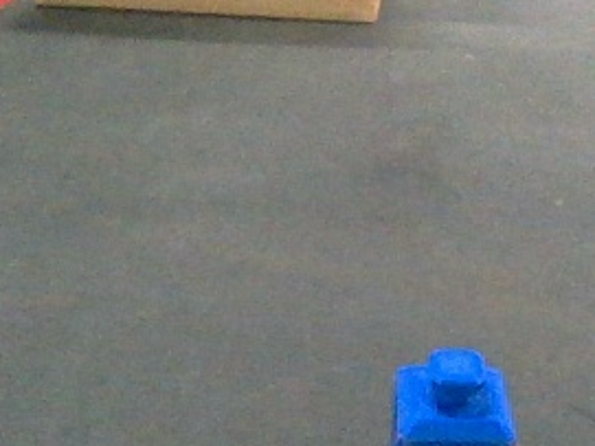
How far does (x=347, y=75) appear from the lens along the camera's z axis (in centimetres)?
98.4

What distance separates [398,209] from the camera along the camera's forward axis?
68.0 centimetres

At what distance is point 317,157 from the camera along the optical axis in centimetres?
77.3

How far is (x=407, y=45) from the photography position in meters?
1.09

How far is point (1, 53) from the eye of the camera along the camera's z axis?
3.406 feet

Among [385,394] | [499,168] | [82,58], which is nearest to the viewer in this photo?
[385,394]

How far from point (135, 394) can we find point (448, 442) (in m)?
0.20

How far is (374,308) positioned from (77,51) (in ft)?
2.07

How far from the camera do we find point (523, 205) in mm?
686

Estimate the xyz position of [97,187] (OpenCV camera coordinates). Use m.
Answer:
(-0.155, -0.026, 0.714)

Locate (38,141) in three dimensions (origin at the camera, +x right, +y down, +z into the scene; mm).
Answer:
(-224, -69, 803)

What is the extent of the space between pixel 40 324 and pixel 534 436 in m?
0.29

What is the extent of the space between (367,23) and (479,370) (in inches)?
35.58

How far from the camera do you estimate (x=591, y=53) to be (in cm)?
107.8

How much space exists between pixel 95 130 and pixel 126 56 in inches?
9.19

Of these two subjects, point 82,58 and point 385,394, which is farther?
point 82,58

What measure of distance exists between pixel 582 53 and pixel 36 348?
801 millimetres

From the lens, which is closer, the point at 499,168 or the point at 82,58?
the point at 499,168

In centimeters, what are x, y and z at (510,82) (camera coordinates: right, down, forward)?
(23.3, -15.3, 97.1)

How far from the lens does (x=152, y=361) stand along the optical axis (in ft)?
1.63

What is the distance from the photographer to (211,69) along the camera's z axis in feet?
3.26

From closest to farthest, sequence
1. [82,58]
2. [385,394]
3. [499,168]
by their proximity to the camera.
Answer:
[385,394], [499,168], [82,58]
